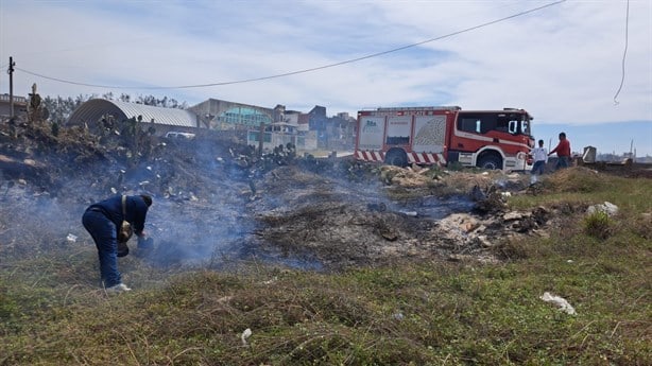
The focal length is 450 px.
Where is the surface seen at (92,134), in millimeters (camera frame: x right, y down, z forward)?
(-5828, -1221, 11312)

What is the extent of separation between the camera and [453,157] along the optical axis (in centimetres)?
1608

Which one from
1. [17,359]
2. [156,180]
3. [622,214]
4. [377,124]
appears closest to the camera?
[17,359]

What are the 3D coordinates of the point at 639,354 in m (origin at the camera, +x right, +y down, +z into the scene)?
(2.15, 1.18, 3.09)

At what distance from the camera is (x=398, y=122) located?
1748 centimetres

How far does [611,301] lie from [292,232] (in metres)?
4.49

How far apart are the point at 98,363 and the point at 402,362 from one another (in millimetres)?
2040

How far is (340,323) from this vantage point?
369 centimetres

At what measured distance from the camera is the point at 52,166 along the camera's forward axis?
8859mm

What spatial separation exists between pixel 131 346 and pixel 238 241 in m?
3.59

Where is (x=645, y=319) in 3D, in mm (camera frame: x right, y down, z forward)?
(2662, 1143, 3773)

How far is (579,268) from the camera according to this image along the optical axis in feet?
18.2

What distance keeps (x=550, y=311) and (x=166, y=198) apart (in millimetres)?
7511

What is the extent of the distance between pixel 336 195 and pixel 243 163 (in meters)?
4.31

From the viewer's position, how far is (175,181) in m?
10.3

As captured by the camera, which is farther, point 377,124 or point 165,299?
point 377,124

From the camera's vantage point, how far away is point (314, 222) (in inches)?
314

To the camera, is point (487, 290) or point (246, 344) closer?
point (246, 344)

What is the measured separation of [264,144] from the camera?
111ft

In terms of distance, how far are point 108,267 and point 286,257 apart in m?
2.25

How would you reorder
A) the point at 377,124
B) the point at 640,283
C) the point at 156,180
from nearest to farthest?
the point at 640,283 < the point at 156,180 < the point at 377,124

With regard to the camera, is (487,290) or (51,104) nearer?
(487,290)

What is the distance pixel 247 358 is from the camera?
3.08 meters
